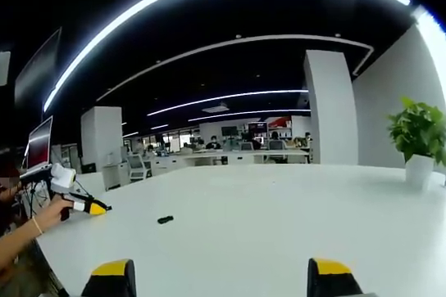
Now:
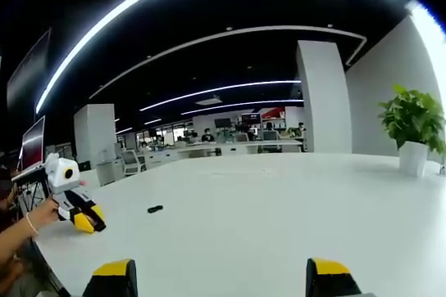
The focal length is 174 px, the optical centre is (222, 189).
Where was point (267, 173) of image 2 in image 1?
[275, 185]
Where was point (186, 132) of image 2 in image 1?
[192, 138]
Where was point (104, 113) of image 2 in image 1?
[111, 116]
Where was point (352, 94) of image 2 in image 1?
[359, 104]
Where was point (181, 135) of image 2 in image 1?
[187, 141]
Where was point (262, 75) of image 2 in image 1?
[270, 84]
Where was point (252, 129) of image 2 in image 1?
[259, 138]
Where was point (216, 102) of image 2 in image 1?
[223, 110]
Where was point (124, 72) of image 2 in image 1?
[132, 76]
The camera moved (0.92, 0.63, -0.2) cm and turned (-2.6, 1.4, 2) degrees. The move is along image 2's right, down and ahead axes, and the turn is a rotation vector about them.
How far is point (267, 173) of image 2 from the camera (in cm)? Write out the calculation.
In image 1: (275, 185)
Lens distortion: small
Without the rotation = (275, 185) rotated by (2.6, -1.4, -2) degrees = (270, 175)
Parallax in x = 270 - 267 = 3 px, too small to triangulate
Depth ≈ 55.9 cm
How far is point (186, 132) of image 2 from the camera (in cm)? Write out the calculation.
In image 1: (192, 138)
Lens distortion: small
Without the rotation = (192, 138) rotated by (2.6, -1.4, -2) degrees = (185, 130)
Parallax in y = 130 - 132 = -2 px, too small to triangulate
Depth ≈ 519.4 cm
